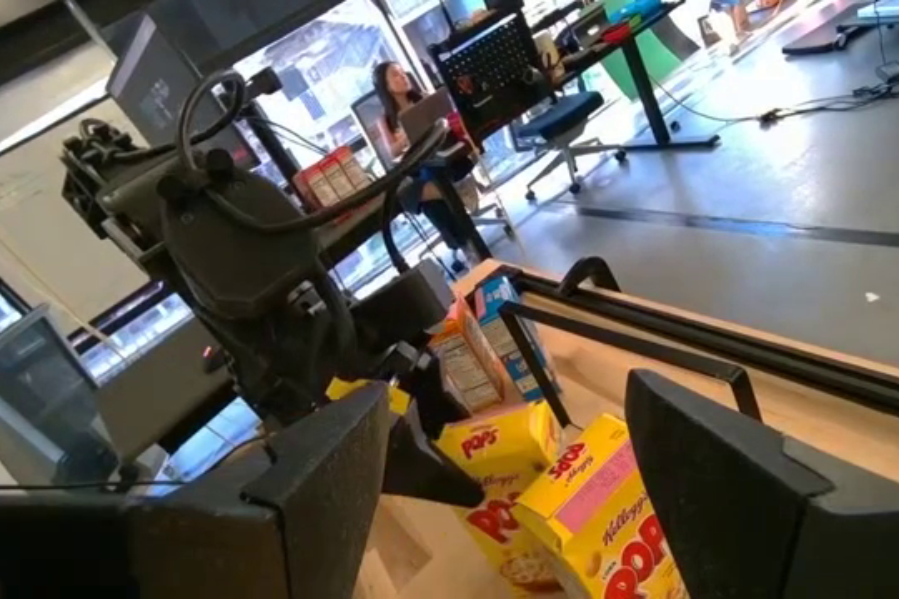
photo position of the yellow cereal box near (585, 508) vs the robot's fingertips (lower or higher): lower
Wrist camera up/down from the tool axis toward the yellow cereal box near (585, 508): down
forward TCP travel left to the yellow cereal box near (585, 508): 10 centimeters
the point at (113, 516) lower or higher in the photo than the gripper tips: lower
